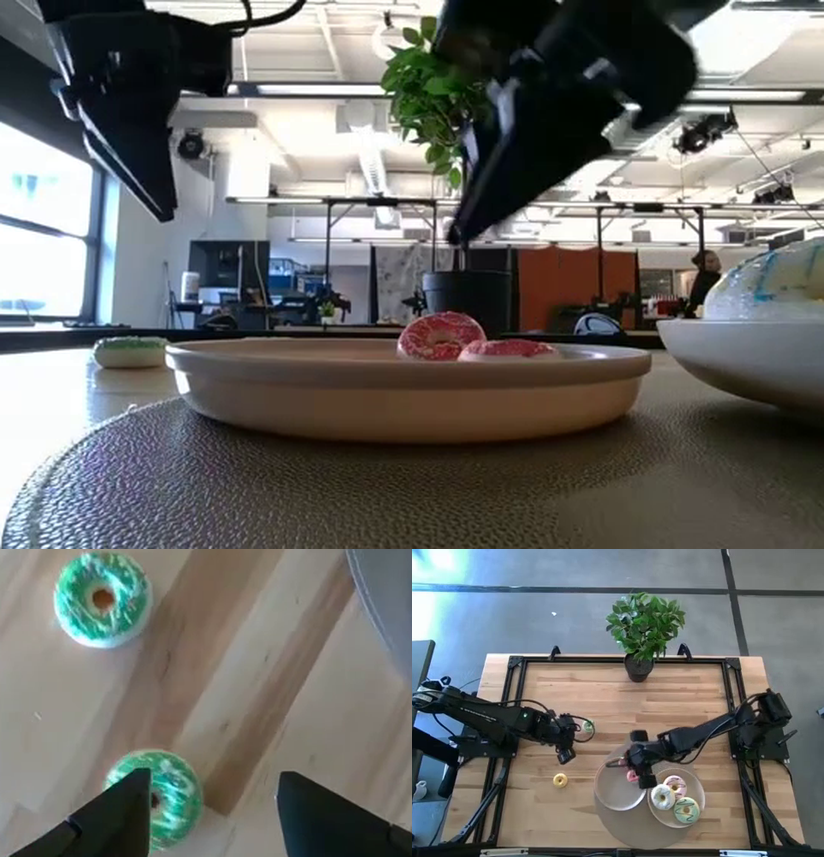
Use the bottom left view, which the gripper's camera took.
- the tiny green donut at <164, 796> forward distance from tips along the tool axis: 8.7 cm
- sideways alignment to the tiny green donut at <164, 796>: 2.1 cm to the left
